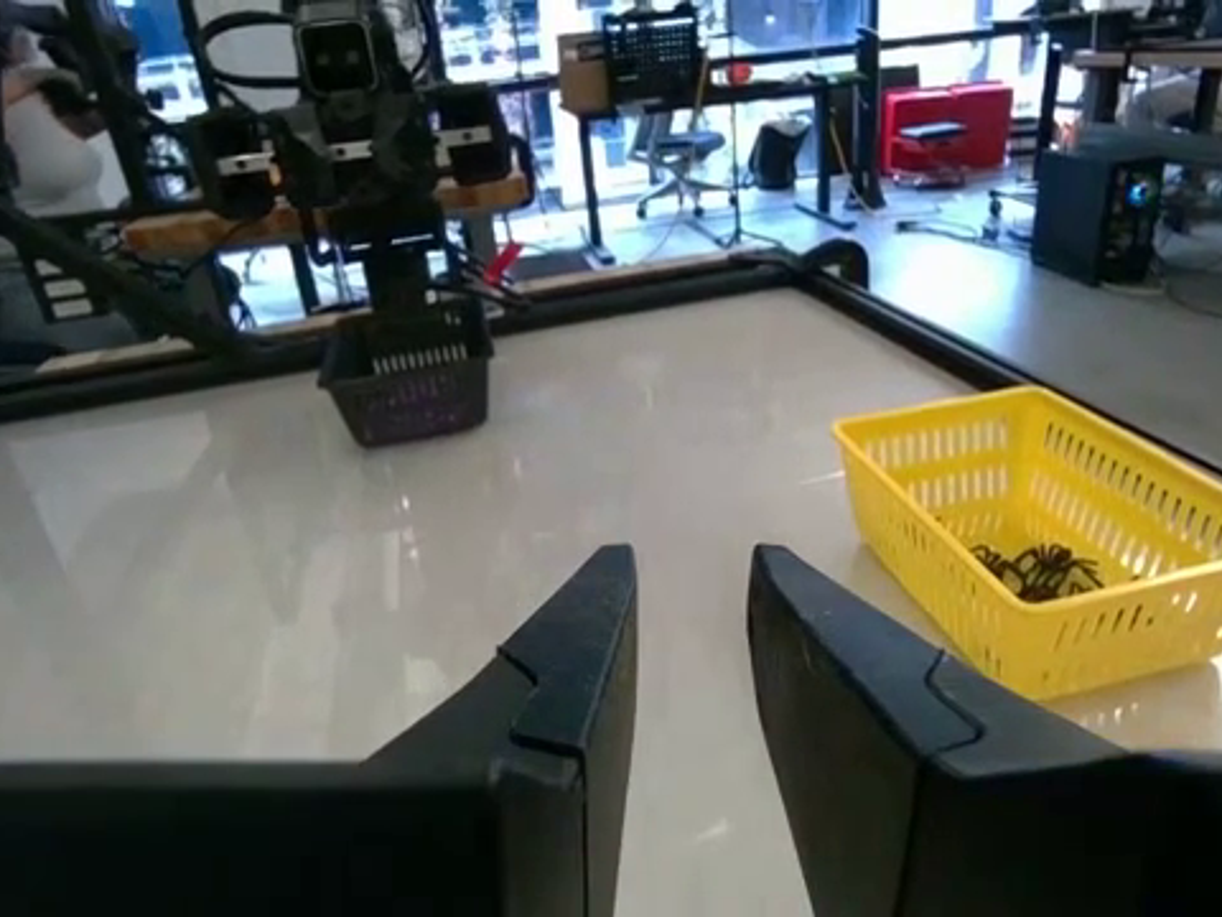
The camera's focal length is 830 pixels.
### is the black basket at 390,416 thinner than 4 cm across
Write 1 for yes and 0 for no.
0

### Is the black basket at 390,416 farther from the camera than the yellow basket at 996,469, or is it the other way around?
the black basket

